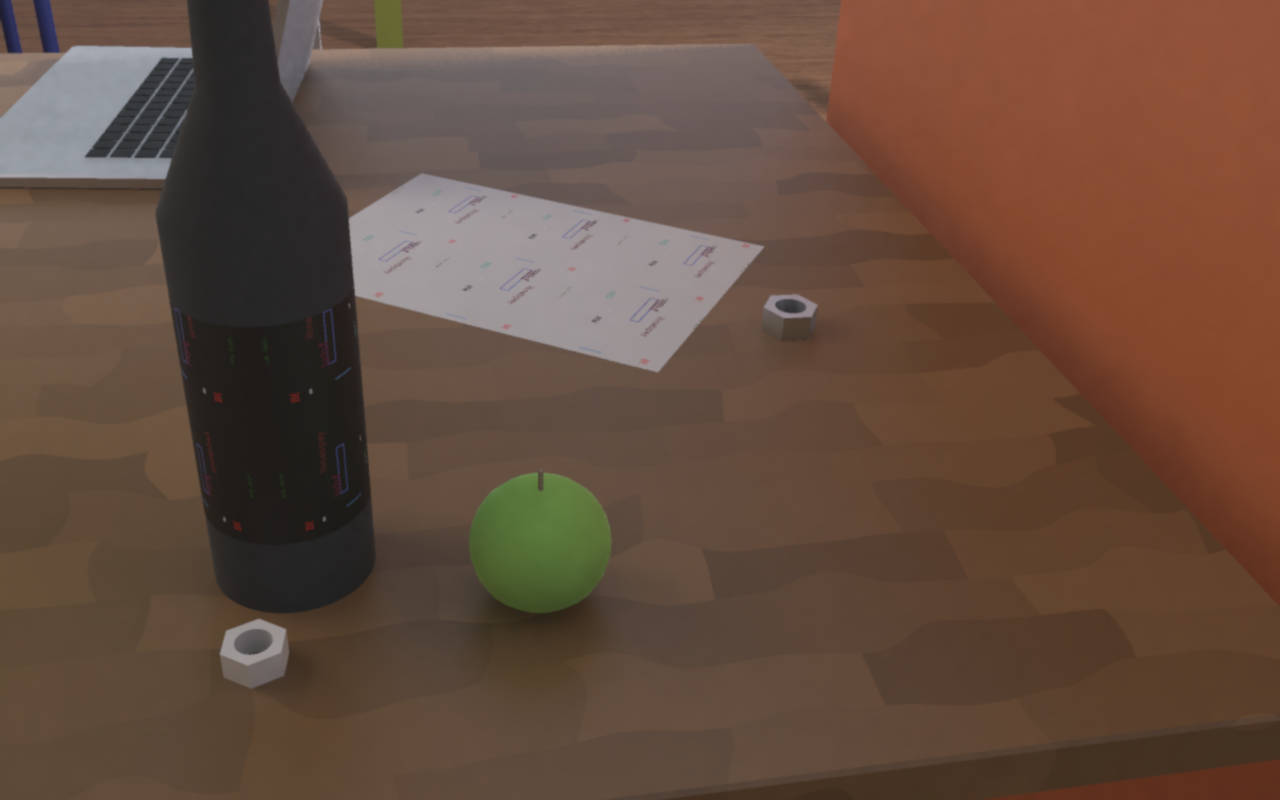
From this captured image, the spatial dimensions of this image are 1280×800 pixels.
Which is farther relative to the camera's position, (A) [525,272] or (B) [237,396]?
(A) [525,272]

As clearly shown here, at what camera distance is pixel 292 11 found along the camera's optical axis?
0.973m

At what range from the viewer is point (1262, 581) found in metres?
0.792

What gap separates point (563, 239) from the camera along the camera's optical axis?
95.5cm

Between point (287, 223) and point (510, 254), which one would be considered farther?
point (510, 254)

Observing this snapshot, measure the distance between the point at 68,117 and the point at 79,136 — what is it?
0.050 m

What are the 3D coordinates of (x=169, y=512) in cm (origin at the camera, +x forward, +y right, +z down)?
(65.1, -23.9, 5.7)

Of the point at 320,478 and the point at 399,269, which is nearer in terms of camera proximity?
the point at 320,478

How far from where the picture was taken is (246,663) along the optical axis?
54.3 cm

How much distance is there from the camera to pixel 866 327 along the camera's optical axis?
857 mm

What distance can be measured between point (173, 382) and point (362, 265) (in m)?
0.185

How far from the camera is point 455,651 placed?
574mm

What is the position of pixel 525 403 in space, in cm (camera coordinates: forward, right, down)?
(75.6, -6.8, 0.2)

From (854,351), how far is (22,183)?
64.9 centimetres

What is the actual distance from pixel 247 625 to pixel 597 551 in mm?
157

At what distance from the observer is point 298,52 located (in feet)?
3.686

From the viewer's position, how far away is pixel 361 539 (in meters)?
0.599
